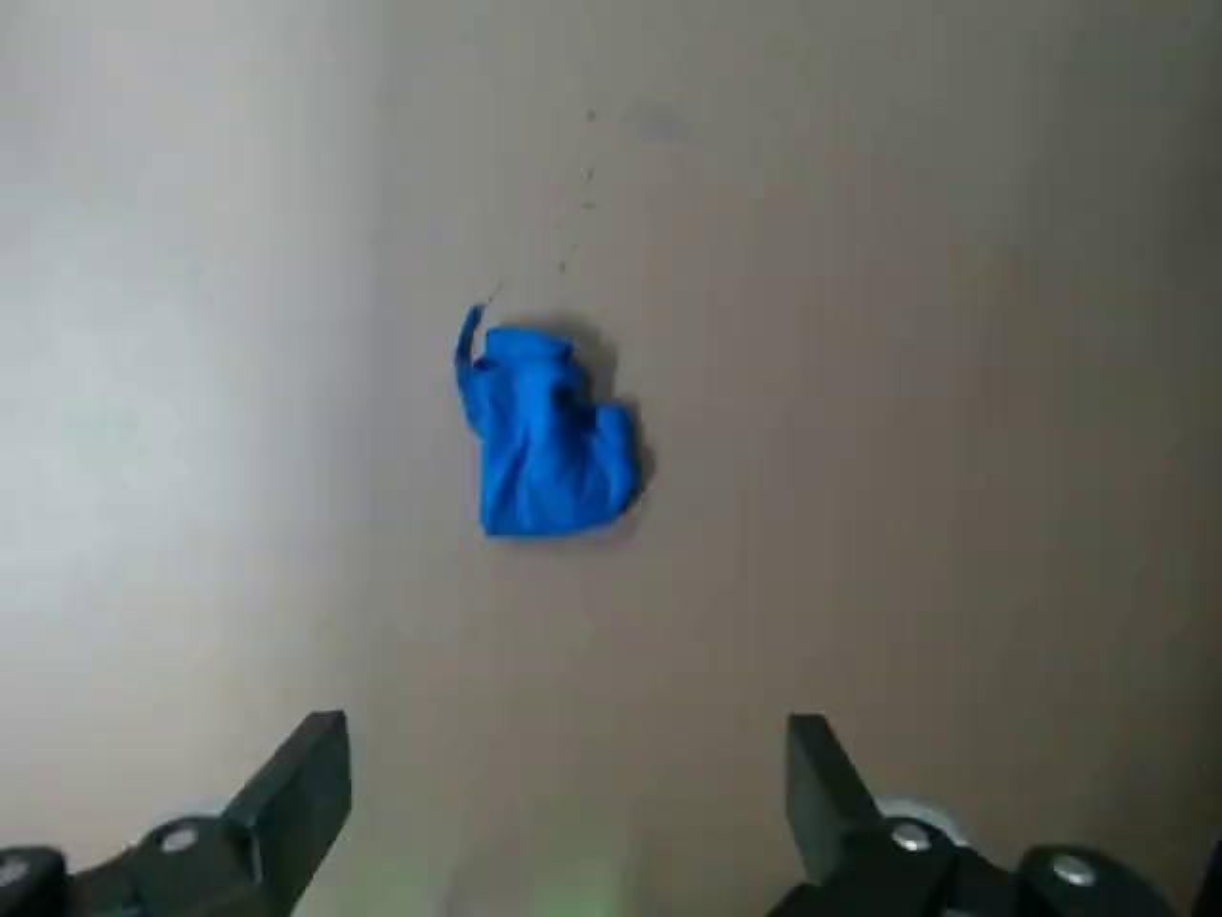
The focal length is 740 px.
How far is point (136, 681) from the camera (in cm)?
53.9
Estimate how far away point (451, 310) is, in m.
0.499
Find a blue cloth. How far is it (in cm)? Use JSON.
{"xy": [558, 453], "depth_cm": 49.3}
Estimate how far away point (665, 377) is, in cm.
52.4
